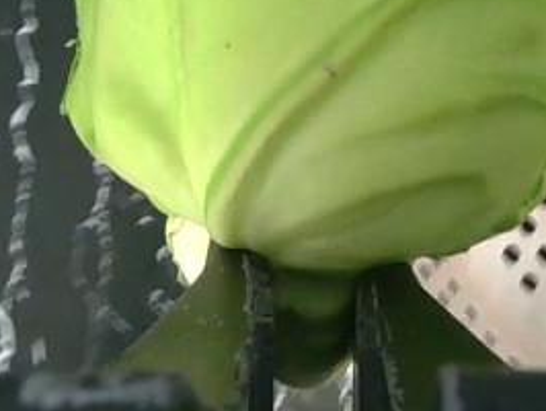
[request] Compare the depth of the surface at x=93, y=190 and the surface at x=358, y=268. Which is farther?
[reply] the surface at x=93, y=190
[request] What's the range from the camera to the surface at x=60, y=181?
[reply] roughly 14.8 inches
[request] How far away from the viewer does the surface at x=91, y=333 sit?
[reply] roughly 14.9 inches
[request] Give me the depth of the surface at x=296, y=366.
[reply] roughly 4.8 inches
